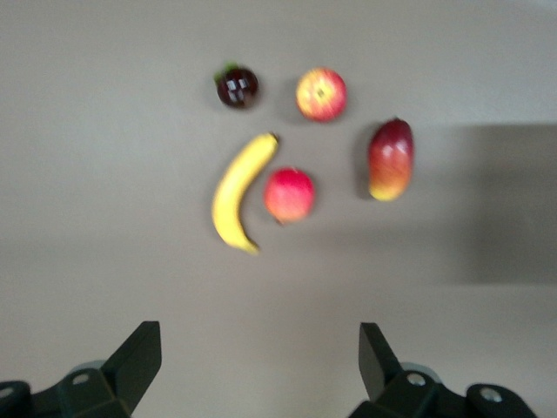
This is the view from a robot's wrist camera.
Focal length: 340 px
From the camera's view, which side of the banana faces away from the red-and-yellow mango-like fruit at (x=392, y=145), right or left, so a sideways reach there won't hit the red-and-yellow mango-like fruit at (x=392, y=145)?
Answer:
Left
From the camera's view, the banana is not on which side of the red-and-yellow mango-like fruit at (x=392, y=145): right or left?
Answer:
Right
